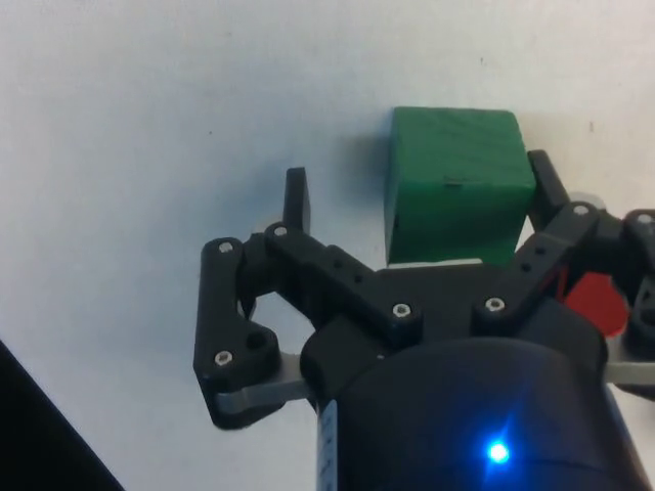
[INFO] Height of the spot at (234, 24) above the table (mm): 0
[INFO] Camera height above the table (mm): 223
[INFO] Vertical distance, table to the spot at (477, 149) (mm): 32
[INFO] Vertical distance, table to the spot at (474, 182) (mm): 52
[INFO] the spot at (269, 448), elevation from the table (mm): 0
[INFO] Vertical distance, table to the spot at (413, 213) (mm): 54
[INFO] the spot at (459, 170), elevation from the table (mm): 45
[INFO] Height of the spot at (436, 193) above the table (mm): 54
